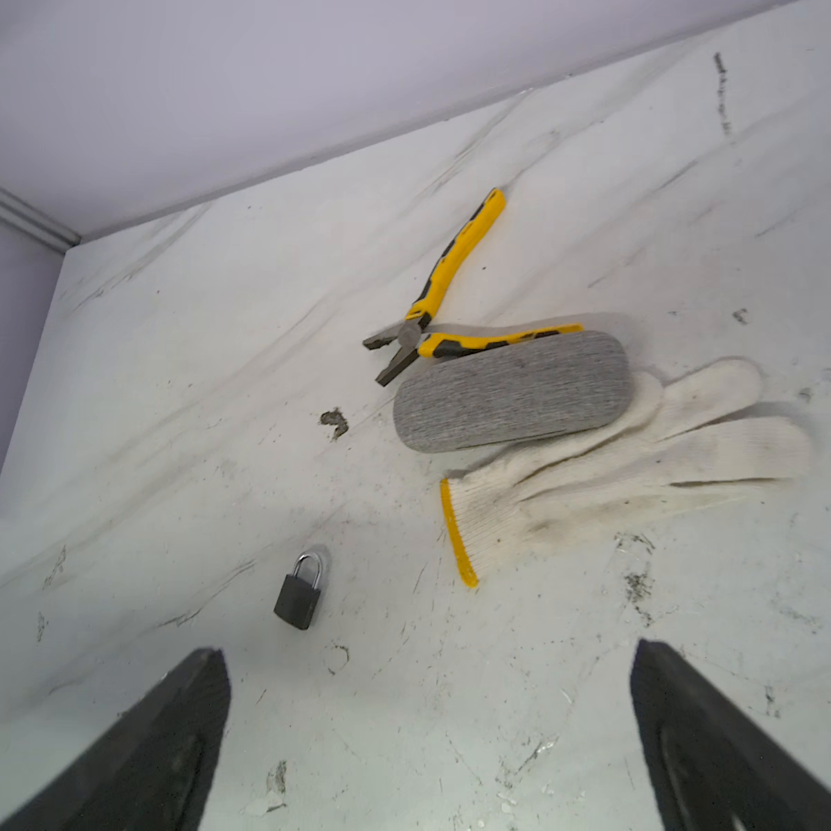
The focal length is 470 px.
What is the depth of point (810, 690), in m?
0.232
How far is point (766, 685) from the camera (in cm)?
23.9
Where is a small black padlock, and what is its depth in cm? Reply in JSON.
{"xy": [300, 593], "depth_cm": 35.5}
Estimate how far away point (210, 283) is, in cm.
52.6
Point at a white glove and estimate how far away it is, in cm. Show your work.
Location: (591, 483)
Opposite edges: (445, 514), (742, 419)
Span in pixels = √((742 - 445)² + (514 - 419)²) = 312 px
Real span ≈ 18.8 cm
Distance from the camera = focal length × real span / span in pixels = 470 × 18.8 / 312 = 28.3 cm
